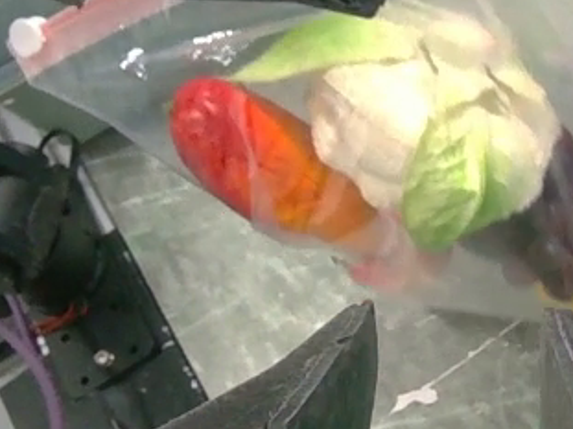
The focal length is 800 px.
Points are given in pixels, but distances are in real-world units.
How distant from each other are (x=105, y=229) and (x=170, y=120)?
35.1cm

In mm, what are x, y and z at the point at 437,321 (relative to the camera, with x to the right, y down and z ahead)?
(108, 77, 567)

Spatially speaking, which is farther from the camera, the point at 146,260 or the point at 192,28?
the point at 146,260

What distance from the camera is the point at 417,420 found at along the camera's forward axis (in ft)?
1.778

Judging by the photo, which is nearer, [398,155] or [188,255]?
[398,155]

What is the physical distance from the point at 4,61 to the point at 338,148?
40.0 cm

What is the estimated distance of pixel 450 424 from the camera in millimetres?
532

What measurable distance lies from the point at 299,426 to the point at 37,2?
587mm

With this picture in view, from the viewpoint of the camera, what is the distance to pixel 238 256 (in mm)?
645

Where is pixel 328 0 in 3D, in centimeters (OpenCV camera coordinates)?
(1.5, -7.3, 27.8)

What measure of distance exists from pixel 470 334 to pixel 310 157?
26.7cm

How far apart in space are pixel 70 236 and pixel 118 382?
0.365 ft

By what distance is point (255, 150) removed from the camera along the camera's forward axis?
34.2cm

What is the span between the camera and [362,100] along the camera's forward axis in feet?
1.030

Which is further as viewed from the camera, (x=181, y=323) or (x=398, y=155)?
(x=181, y=323)

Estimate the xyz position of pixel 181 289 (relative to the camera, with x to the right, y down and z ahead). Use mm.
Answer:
(-76, 58, 648)

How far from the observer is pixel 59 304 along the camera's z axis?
63.8 centimetres

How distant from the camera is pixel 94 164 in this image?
72.9 centimetres

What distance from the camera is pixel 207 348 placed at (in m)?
0.618

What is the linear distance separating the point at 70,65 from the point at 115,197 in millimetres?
375

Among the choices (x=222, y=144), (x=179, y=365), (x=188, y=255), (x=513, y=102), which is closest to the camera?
(x=513, y=102)

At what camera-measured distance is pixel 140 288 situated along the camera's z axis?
0.655 m

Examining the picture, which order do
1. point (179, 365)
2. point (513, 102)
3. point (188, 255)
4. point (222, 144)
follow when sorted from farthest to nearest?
1. point (188, 255)
2. point (179, 365)
3. point (222, 144)
4. point (513, 102)
